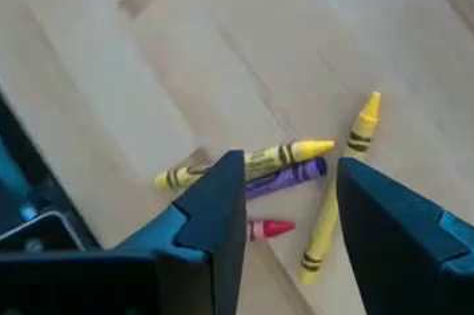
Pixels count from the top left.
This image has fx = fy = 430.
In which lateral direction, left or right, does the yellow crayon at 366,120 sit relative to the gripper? The yellow crayon at 366,120? right.
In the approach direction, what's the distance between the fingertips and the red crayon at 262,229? Still 72 mm.
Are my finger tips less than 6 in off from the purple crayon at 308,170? yes
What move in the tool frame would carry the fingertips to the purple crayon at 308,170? Move the gripper 10 mm to the right, 38 mm down and 66 mm forward.
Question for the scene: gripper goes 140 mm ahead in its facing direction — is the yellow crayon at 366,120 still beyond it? no
